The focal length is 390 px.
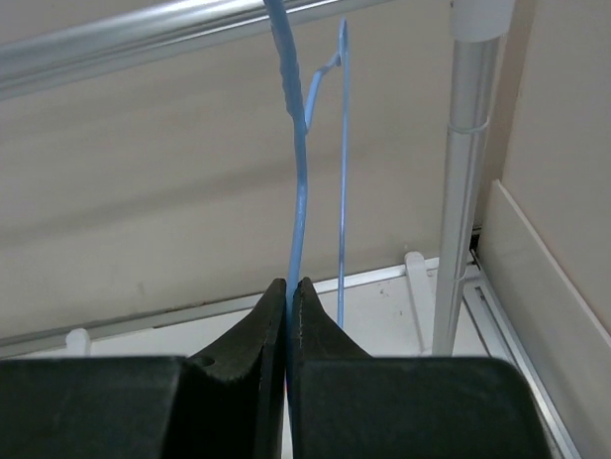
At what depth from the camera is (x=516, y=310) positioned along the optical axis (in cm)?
54.5

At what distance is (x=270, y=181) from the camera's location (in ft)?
1.66

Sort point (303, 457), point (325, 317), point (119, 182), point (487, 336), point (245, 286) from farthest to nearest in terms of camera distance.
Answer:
1. point (245, 286)
2. point (487, 336)
3. point (119, 182)
4. point (325, 317)
5. point (303, 457)

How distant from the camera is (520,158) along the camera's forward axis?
0.47 m

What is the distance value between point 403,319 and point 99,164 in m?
0.46

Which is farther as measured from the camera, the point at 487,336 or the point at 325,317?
the point at 487,336

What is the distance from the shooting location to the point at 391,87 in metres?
0.43

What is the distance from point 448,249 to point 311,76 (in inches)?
9.25

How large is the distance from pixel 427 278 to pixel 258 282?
0.880ft

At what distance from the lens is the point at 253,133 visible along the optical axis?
1.484 ft

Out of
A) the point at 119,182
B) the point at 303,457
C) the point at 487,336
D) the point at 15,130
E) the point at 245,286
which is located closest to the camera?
the point at 303,457

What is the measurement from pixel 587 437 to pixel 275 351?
527 mm

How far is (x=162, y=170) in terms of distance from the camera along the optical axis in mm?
473

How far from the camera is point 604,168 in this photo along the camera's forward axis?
340mm

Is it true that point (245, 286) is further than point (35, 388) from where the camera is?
Yes

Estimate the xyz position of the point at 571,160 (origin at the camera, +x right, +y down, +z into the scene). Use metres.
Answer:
(0.260, -0.068, 0.378)

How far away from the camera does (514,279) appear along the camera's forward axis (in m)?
0.53

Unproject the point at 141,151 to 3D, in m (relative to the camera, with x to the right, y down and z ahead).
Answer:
(-0.190, -0.090, 0.452)

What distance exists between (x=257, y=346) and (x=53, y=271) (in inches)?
24.03

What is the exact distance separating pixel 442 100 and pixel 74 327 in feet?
2.23

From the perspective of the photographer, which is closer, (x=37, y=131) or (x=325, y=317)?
(x=325, y=317)

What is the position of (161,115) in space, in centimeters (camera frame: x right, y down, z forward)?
(-15.5, -12.3, 42.4)

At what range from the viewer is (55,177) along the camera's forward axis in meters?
0.46
